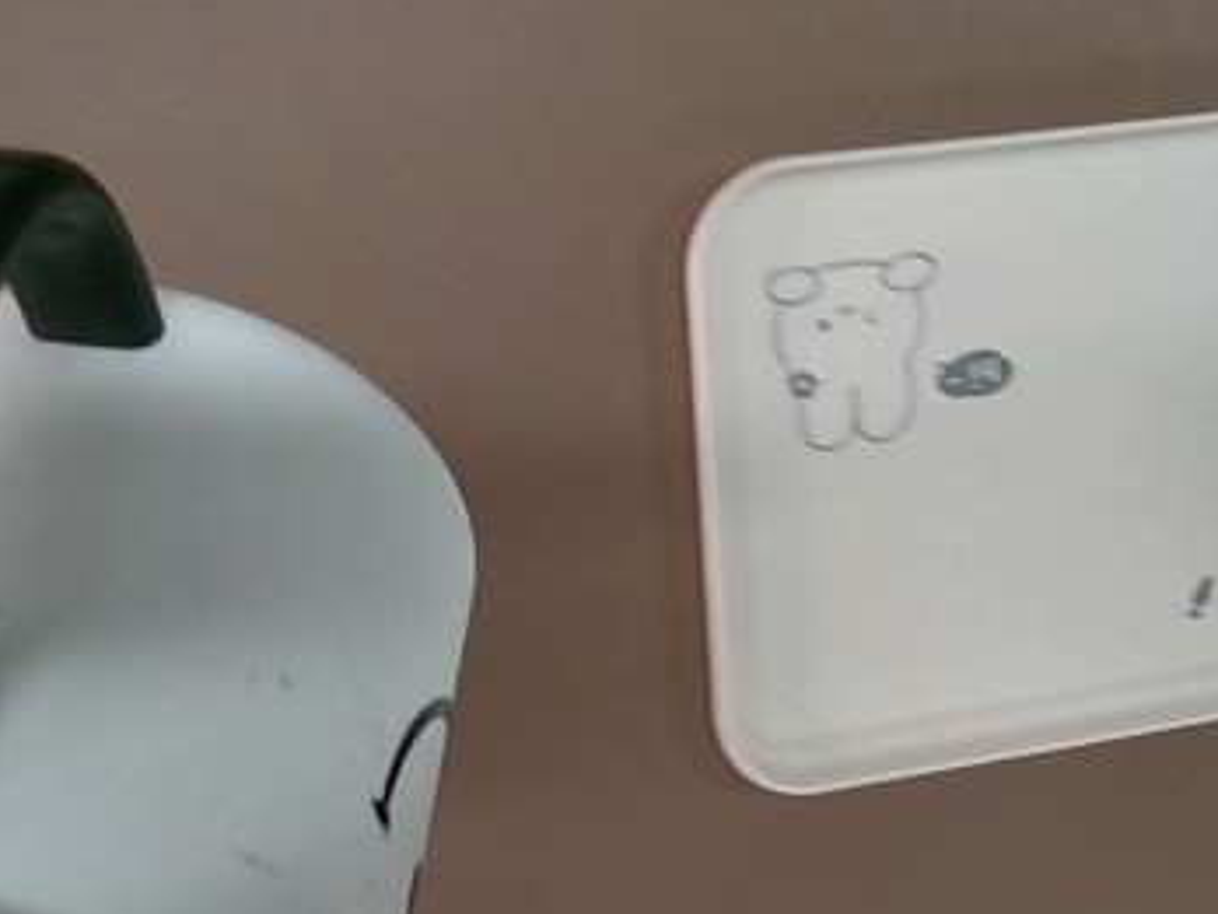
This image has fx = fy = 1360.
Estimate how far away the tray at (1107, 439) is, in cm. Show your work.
Real size ≈ 22.2 cm
Edges: (1085, 126), (1151, 729)
Apparent size = √((1151 − 1085)² + (729 − 126)²) = 607 px
Distance from the camera = focal length × real size / apparent size = 1360 × 22.2 / 607 = 49.7 cm
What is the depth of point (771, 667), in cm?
47.6
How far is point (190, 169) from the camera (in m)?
0.410
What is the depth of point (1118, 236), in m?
0.460
